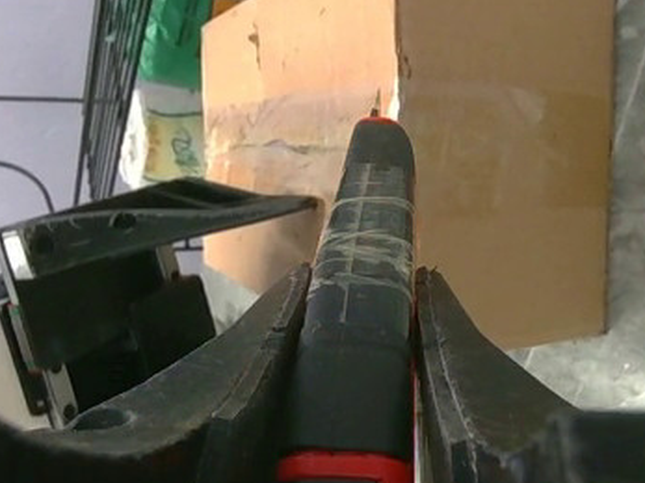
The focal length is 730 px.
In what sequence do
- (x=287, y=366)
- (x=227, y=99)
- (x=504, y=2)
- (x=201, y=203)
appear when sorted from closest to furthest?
1. (x=287, y=366)
2. (x=504, y=2)
3. (x=201, y=203)
4. (x=227, y=99)

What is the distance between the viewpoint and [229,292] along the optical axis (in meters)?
0.84

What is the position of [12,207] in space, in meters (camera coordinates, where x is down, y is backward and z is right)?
(-0.042, -0.898, -0.366)

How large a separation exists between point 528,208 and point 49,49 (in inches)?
29.92

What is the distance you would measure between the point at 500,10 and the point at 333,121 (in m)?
0.08

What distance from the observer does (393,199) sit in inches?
5.25

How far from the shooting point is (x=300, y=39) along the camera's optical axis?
0.33 meters

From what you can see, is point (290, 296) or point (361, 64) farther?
point (361, 64)

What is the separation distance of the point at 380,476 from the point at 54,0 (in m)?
0.90

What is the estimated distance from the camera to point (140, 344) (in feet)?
1.14

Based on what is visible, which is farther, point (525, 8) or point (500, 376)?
point (525, 8)

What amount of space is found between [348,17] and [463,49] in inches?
1.94

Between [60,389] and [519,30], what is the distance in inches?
9.33

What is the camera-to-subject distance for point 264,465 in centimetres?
8.8

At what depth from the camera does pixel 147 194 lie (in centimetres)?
35.1

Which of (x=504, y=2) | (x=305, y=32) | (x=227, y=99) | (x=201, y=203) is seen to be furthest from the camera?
(x=227, y=99)

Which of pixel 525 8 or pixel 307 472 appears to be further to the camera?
pixel 525 8

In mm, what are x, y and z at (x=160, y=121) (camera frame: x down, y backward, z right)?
(-112, -689, -149)

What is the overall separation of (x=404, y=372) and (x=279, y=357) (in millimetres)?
19

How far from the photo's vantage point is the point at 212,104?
0.47 m

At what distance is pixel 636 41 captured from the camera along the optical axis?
0.28 metres

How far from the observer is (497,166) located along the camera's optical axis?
0.27 m

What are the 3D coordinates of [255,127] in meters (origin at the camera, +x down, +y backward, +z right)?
(-0.061, -0.393, -0.035)
